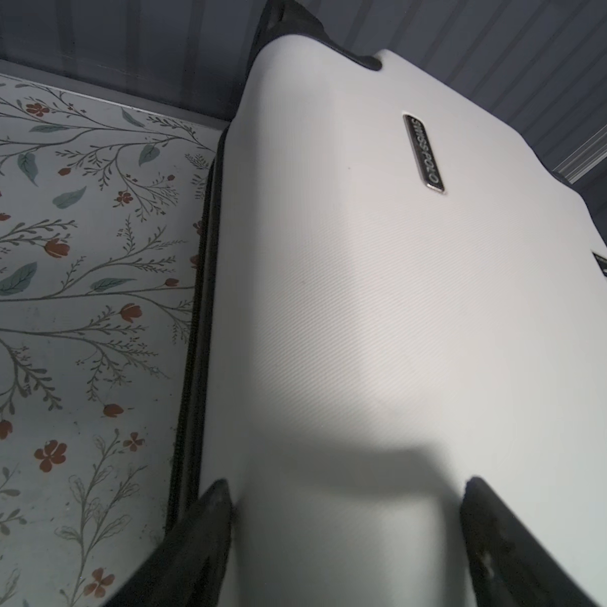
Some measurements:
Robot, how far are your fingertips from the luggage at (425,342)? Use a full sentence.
The Euclidean distance from the gripper fingertips to the luggage at (425,342) is 5.3cm.
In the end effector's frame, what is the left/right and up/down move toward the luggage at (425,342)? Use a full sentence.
Aligning the claw with the luggage at (425,342) in gripper coordinates takes 2.9cm to the right and 2.3cm up.
